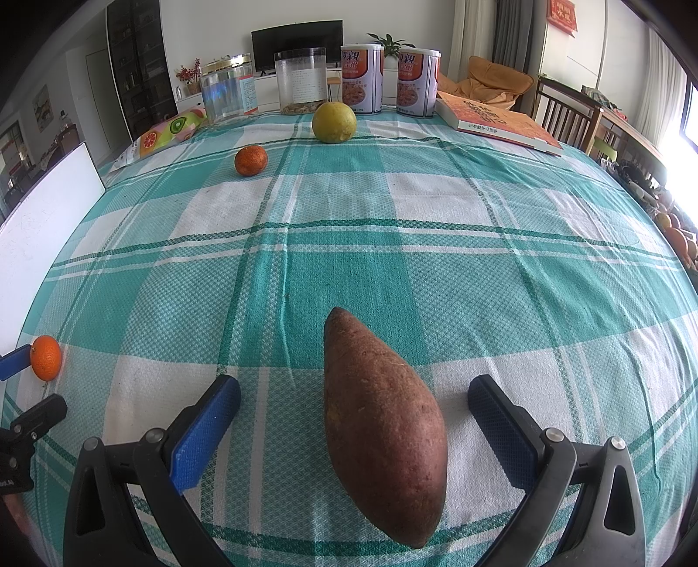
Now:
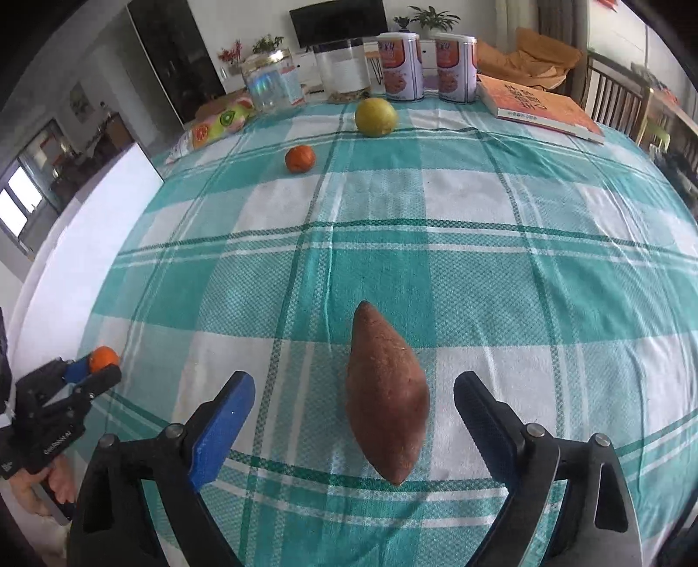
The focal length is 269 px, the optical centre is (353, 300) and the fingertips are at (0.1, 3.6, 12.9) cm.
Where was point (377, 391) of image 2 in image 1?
[382, 427]
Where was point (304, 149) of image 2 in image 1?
[256, 150]
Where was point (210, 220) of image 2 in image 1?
[147, 226]
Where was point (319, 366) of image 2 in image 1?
[278, 399]
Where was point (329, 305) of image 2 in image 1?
[286, 319]
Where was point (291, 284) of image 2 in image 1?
[236, 294]
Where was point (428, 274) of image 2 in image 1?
[407, 278]
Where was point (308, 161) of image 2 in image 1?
[259, 162]
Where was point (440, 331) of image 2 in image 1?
[431, 344]
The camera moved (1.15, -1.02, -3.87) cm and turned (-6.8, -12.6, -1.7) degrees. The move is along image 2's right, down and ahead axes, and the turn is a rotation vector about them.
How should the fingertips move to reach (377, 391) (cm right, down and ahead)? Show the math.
Match in image 1: (382, 427)
Lens distortion: small
Without the rotation = (382, 427) rotated by (6.8, 12.6, 1.7) degrees = (438, 396)
Disparity in x = 438 − 377 = 61 px
Pixels from centre = 438 − 353 = 85 px
Depth = (focal length × move right − pixels from centre × move ahead) / disparity = (269 × 1.15 − 85 × (-3.87)) / 61 = (309.35 − (-328.95)) / 61 = 638.3 / 61 = 10.5 cm
Right of the camera ≈ 1.0 cm
Down from the camera ≈ 3.7 cm
Offset = (right, down, depth) − fingertips = (1.0, 3.7, 10.5) − (0.1, 3.6, 12.9) = (0.9, 0.1, -2.4) cm
Is that point where the fingertips would close? yes
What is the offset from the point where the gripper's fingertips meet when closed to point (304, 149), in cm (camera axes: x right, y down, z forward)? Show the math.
Match in image 1: (256, 150)
Lens distortion: too large to triangulate
Estimated depth ≈ 24.3 cm
Right of the camera ≈ -5.0 cm
Down from the camera ≈ -15.5 cm
Offset = (right, down, depth) − fingertips = (-5.0, -15.5, 24.3) − (0.1, 3.6, 12.9) = (-5.1, -19.1, 11.4) cm
Is that point where the fingertips would close? no
